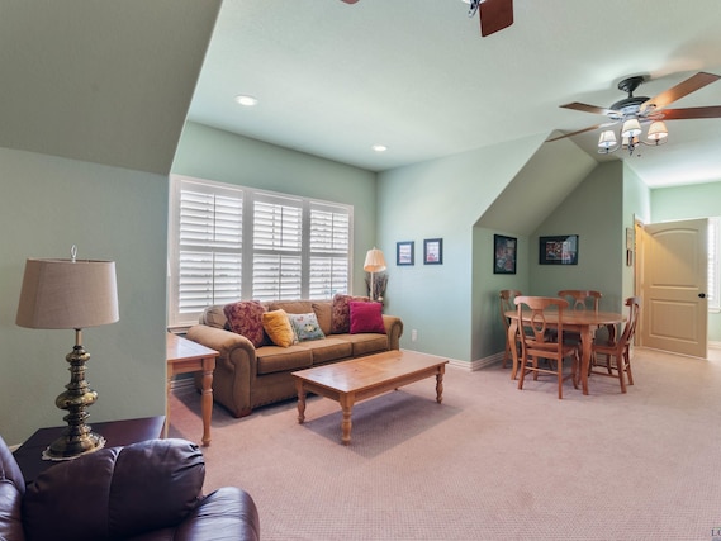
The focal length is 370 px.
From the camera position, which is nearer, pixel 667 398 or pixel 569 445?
pixel 569 445

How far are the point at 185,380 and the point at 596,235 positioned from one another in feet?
17.7

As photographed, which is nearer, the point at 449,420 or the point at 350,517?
the point at 350,517

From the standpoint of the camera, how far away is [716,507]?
1866 mm

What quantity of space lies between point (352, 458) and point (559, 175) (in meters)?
4.20

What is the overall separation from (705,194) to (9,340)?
28.1ft

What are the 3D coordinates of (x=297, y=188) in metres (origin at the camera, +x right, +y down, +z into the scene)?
(-0.78, -1.01, 4.51)

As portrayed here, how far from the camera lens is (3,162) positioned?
1659mm

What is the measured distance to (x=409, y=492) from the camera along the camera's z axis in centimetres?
199

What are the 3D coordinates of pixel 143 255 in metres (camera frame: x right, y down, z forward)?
(-1.18, -0.08, 2.00)

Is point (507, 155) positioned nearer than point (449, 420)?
No

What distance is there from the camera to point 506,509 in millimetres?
1854

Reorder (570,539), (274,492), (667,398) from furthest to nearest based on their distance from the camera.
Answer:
1. (667,398)
2. (274,492)
3. (570,539)

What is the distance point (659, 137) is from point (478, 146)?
1.79 meters

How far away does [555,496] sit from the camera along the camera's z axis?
196cm

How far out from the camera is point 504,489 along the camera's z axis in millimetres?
2024

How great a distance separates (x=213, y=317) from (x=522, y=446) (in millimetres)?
2801

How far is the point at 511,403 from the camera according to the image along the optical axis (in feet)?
11.0

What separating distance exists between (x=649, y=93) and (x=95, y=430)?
434cm

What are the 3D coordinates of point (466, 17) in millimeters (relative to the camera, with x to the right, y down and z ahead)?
(594, -1410, 2029)

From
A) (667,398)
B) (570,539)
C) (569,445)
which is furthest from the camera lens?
(667,398)

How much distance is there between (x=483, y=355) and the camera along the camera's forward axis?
15.3 feet

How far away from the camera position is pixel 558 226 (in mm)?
5379
